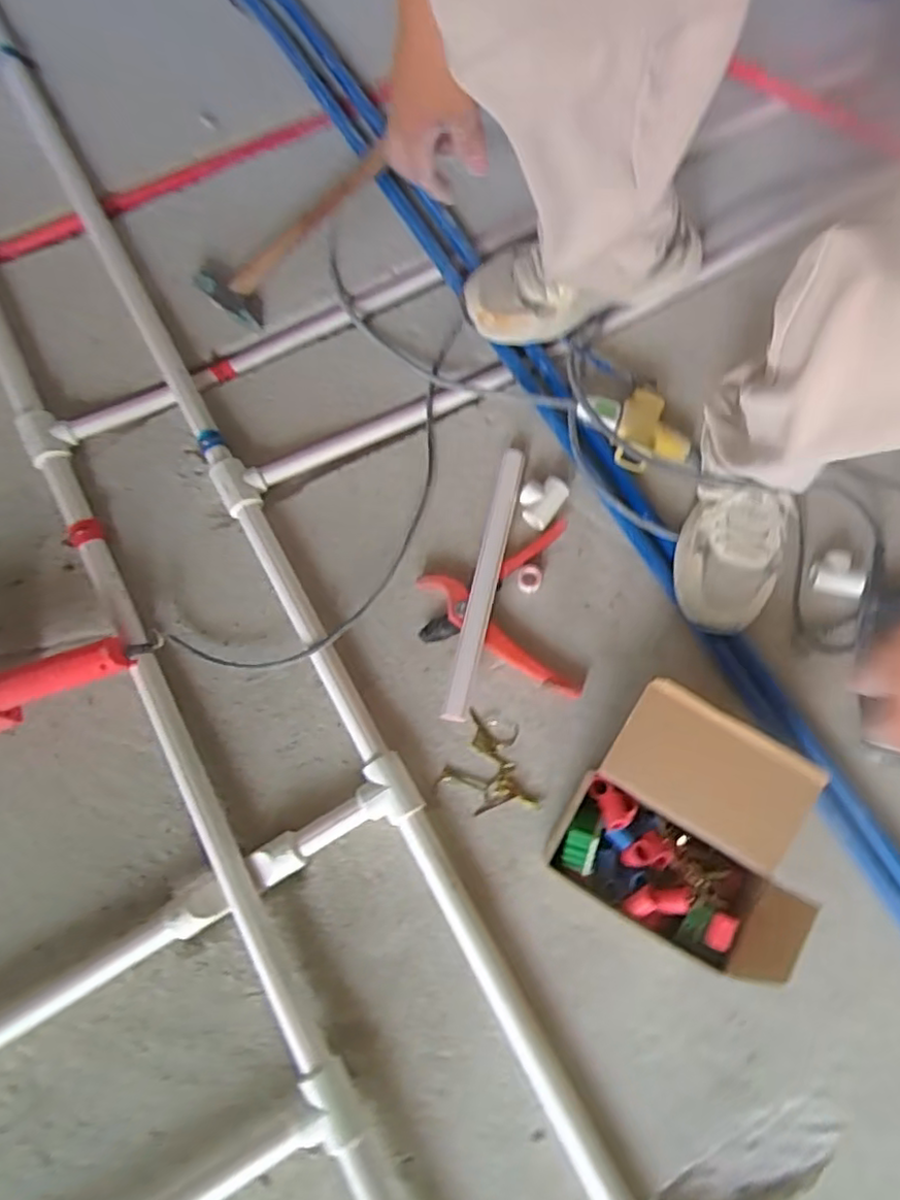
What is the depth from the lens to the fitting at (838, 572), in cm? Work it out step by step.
Edge pixels: (808, 575), (868, 575)
True size across the line of sight ≈ 6.7 cm
Apparent size = 868 - 808 = 60 px
Focal length ≈ 680 px
Distance from the camera = focal length * true size / apparent size = 680 * 6.7 / 60 = 75.9 cm
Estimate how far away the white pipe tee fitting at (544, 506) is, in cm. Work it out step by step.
Edge pixels: (545, 478), (545, 528)
True size across the line of sight ≈ 5.6 cm
Apparent size = 528 - 478 = 50 px
Distance from the camera = focal length * true size / apparent size = 680 * 5.6 / 50 = 76.2 cm
